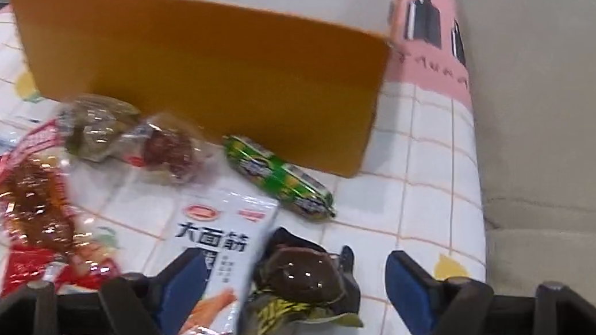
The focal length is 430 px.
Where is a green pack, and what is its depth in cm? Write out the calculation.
Pixel: (281, 180)
Edges: (223, 142), (334, 215)
Apparent size = √((334 − 223)² + (215 − 142)²) = 133 px
Real size ≈ 9.1 cm
Depth = focal length × real size / apparent size = 430 × 9.1 / 133 = 29.4 cm
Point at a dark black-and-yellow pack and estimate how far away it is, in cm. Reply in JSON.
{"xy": [298, 286], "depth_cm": 21.1}
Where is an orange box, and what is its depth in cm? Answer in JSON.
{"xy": [212, 56], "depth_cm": 25.9}
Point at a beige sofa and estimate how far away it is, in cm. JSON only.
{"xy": [591, 114], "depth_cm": 40.7}
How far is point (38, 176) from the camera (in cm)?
24.4
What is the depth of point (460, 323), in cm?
7.4
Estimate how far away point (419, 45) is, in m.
0.43
